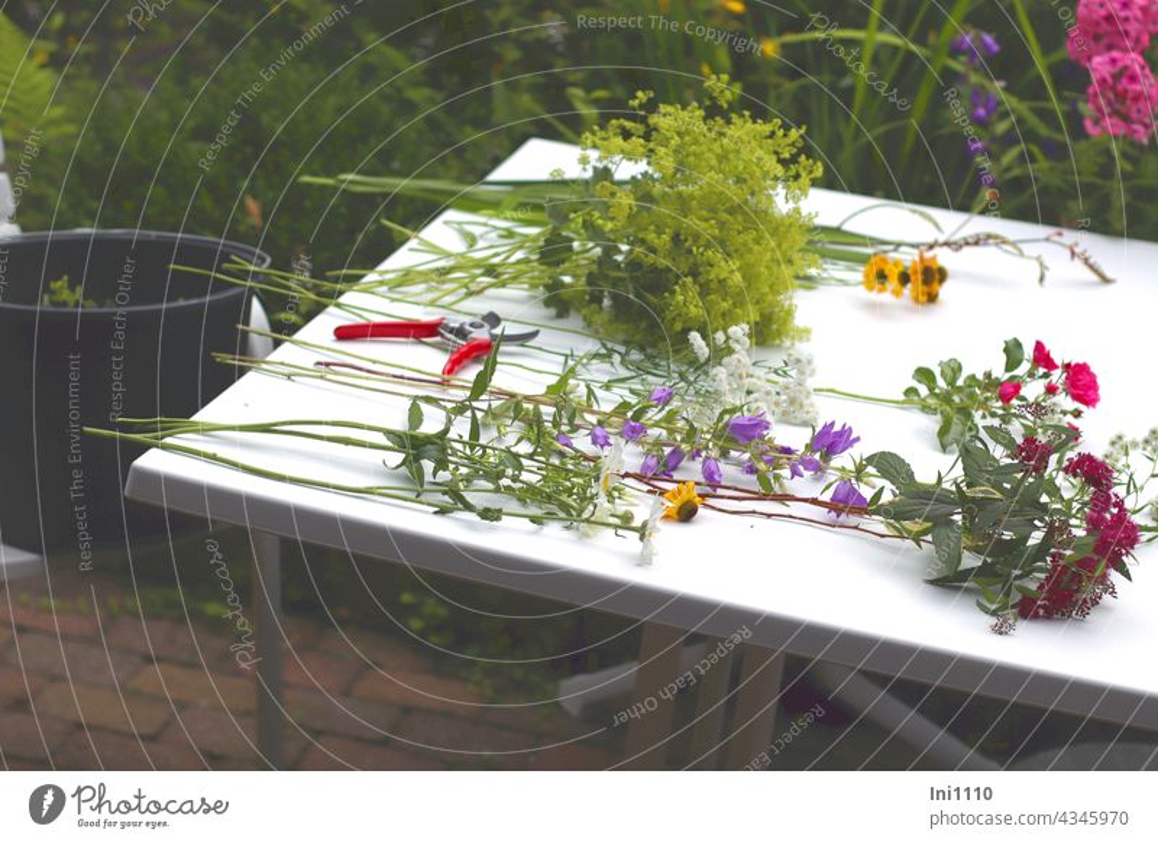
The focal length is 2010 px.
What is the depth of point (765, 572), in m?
1.65
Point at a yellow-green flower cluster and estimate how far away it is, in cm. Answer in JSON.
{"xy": [692, 224], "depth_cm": 194.6}
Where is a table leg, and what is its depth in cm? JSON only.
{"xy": [269, 648], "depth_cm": 215.3}
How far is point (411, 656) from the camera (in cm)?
285.4
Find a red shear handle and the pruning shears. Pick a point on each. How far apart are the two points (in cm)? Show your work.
Red shear handle: pixel (390, 329), depth: about 198.5 cm
Pruning shears: pixel (445, 330), depth: about 197.8 cm
Offset in the image plane: about 5.5 cm
Depth offset = 198.5 - 197.8 = 0.7 cm
Total distance = sqrt(offset in the image plane^2 + depth offset^2) = sqrt(5.5^2 + 0.7^2) = 5.5 cm
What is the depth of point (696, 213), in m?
1.95
